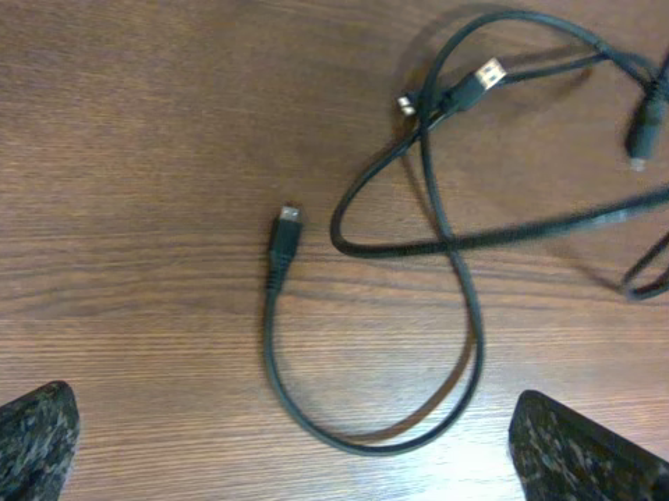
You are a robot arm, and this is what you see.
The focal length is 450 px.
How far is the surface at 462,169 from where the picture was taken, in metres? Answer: 0.295 metres
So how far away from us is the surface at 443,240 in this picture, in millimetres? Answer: 286 millimetres
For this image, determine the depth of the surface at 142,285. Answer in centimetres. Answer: 21.8 centimetres
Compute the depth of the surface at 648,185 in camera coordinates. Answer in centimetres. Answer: 36.0 centimetres
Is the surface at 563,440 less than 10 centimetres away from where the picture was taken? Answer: yes
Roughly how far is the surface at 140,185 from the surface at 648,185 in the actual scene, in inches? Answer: 14.4 inches
